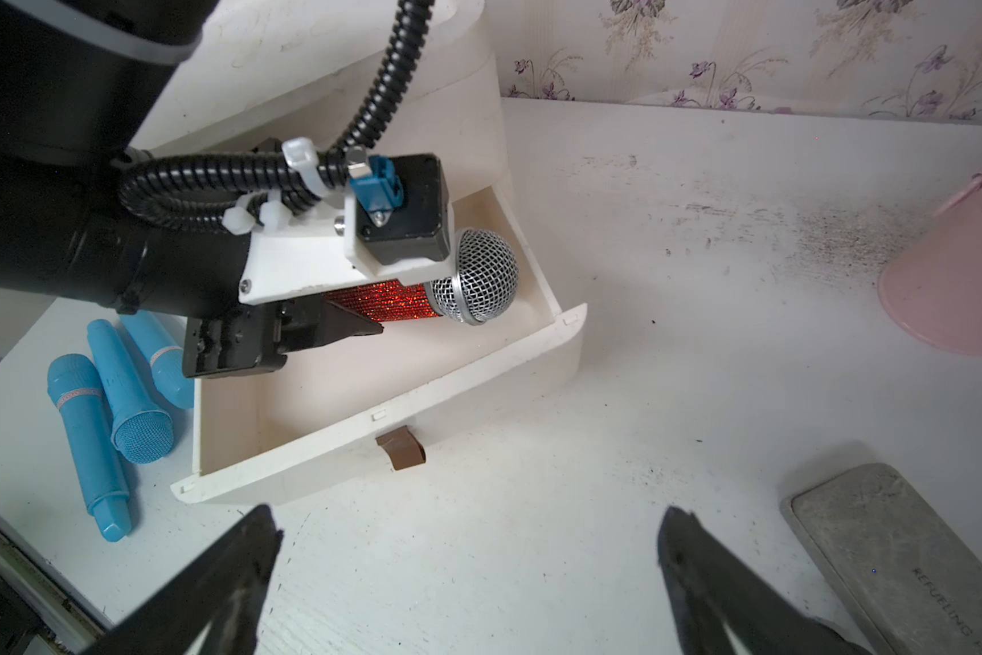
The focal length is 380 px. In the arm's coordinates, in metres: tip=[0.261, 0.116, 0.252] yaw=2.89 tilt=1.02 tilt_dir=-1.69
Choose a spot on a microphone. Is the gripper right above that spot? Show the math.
Microphone: pixel (442, 294)
Spot straight below the gripper: (527, 550)
Gap right in the picture: about -0.035 m
Gap up in the picture: about 0.132 m
Picture right, in the arm's axes = (cos(yaw), sin(yaw)) = (cos(2.89), sin(2.89)) = (-0.969, 0.249)
Picture up, in the arm's axes = (-sin(yaw), cos(yaw)) = (-0.249, -0.969)
Move = gap right * picture right + gap up * picture up = -0.035 * (-0.969, 0.249) + 0.132 * (-0.249, -0.969) = (0.001, -0.137) m
Target = tip + move = (0.261, 0.116) + (0.001, -0.137) = (0.262, -0.021) m
Length of the move = sqrt(0.001^2 + (-0.137)^2) = 0.137 m
Lined up (within 0.02 m)? 0.137 >= 0.02, so no
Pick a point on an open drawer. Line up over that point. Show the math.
Open drawer: pixel (325, 451)
Spot straight below the gripper: (527, 550)
Gap right in the picture: about -0.108 m
Gap up in the picture: about 0.046 m
Picture right, in the arm's axes = (cos(yaw), sin(yaw)) = (cos(2.89), sin(2.89)) = (-0.969, 0.249)
Picture up, in the arm's axes = (-sin(yaw), cos(yaw)) = (-0.249, -0.969)
Move = gap right * picture right + gap up * picture up = -0.108 * (-0.969, 0.249) + 0.046 * (-0.249, -0.969) = (0.093, -0.071) m
Target = tip + move = (0.261, 0.116) + (0.093, -0.071) = (0.354, 0.045) m
Length of the move = sqrt(0.093^2 + (-0.071)^2) = 0.117 m
Lined up before moving (within 0.02 m)? 0.117 >= 0.02, so no
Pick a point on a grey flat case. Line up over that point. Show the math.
Grey flat case: pixel (886, 544)
Spot straight below the gripper: (527, 550)
Gap right in the picture: about 0.221 m
Gap up in the picture: about 0.002 m
Picture right, in the arm's axes = (cos(yaw), sin(yaw)) = (cos(2.89), sin(2.89)) = (-0.969, 0.249)
Picture up, in the arm's axes = (-sin(yaw), cos(yaw)) = (-0.249, -0.969)
Move = gap right * picture right + gap up * picture up = 0.221 * (-0.969, 0.249) + 0.002 * (-0.249, -0.969) = (-0.215, 0.053) m
Target = tip + move = (0.261, 0.116) + (-0.215, 0.053) = (0.046, 0.169) m
Length of the move = sqrt((-0.215)^2 + 0.053^2) = 0.221 m
Lined up before moving (within 0.02 m)? 0.221 >= 0.02, so no
